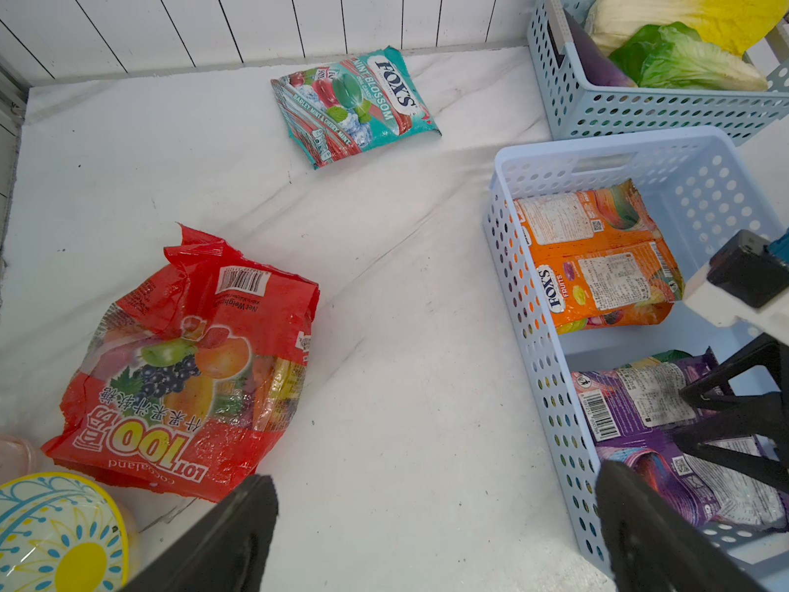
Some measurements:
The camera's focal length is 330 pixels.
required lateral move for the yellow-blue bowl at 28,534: Left.
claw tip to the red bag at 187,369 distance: 203 mm.
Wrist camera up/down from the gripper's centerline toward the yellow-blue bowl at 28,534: Down.
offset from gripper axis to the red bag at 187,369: Left: 156 mm; down: 55 mm.
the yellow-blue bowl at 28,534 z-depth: 222 mm.
